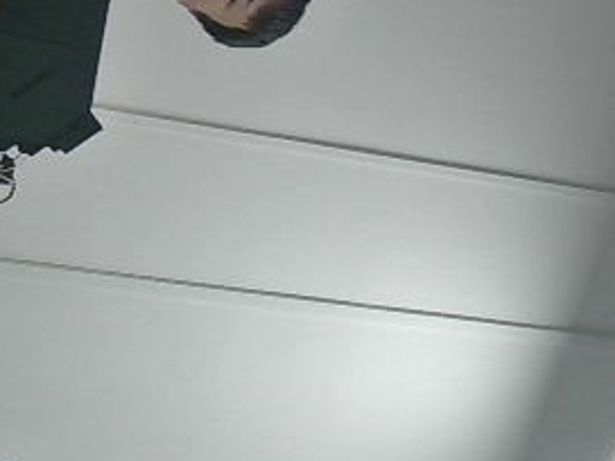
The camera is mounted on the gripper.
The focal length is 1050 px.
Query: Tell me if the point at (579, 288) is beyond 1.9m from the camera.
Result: yes
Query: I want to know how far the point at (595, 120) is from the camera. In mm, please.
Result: The depth is 2714mm.
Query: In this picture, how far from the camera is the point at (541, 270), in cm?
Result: 285.5cm, roughly.
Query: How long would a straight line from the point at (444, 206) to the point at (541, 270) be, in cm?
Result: Roughly 35.3cm.
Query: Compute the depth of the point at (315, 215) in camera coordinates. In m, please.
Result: Close to 2.659m.
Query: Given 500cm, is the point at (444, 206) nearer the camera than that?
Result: yes
